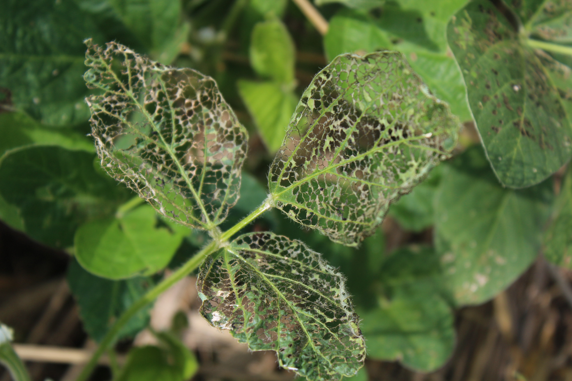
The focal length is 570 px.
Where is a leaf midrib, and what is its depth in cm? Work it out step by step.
Position in the image: (163, 140)
Opposite edges: (102, 58), (210, 228)
Apparent span = √((210 - 102)² + (228 - 58)²) = 201 px
Physical span ≈ 7.8 cm
Distance = focal length · physical span / apparent span = 570 · 7.8 / 201 = 22.1 cm
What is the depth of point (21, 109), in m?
0.303
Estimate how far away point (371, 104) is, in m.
0.211
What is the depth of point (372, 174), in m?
0.216
